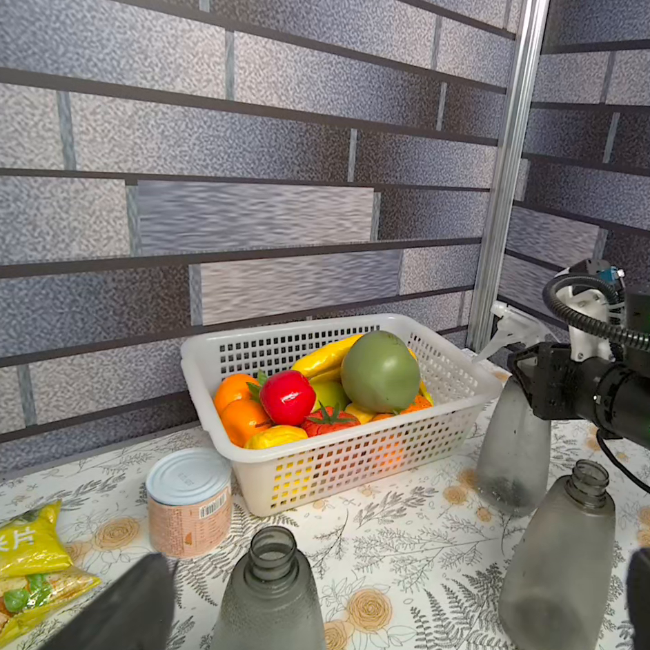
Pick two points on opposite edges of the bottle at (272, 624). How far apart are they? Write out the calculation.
Real size ≈ 6.0 cm
Edge pixels: (215, 624), (322, 624)
Apparent size = 322 - 215 = 107 px
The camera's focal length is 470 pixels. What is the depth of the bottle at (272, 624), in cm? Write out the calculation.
Depth = focal length × real size / apparent size = 470 × 6.0 / 107 = 26.4 cm
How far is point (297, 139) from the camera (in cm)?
63.9
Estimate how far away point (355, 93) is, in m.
0.677
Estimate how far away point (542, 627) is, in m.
0.373
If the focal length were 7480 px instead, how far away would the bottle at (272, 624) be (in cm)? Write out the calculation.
Depth = focal length × real size / apparent size = 7480 × 6.0 / 107 = 419.4 cm
